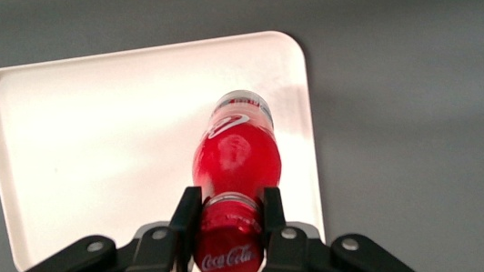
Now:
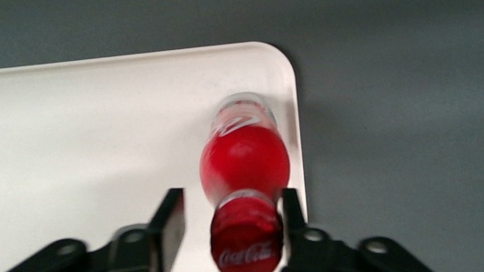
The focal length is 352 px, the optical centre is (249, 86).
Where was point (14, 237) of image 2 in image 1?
[83, 193]
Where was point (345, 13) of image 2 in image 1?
[345, 6]
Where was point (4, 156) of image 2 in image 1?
[75, 129]
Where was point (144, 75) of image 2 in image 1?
[183, 61]
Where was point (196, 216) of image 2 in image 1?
hidden
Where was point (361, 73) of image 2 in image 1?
[360, 55]
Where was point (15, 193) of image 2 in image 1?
[84, 158]
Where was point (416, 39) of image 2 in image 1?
[406, 26]
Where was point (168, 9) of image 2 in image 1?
[201, 8]
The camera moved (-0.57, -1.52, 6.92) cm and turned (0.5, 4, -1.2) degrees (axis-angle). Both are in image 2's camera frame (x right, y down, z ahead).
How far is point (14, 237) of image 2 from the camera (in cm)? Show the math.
Match in image 1: (83, 193)
Lens distortion: small
With the camera's turn undone = (83, 193) rotated by (-0.5, -4, 1.2) degrees = (49, 196)
Parallax in y = 196 - 237 = -41 px
Pixels from centre = 196 - 86 = 110 px
Depth = (focal length * move down - pixels from centre * move ahead) / parallax = (352 * (-1.52) - 110 * 6.92) / (-41) = (-535.04 - 761.2) / (-41) = -1296.24 / (-41) = 31.6 cm
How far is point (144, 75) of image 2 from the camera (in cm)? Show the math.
Match in image 1: (183, 61)
Lens distortion: small
With the camera's turn undone = (183, 61) rotated by (-0.5, -4, 1.2) degrees = (158, 62)
Parallax in x = 158 - 144 = 14 px
Pixels from centre = 158 - 249 = -91 px
Depth = (focal length * move right - pixels from centre * move ahead) / parallax = (352 * (-0.57) - (-91) * 6.92) / 14 = (-200.64 - (-629.72)) / 14 = 429.08 / 14 = 30.6 cm
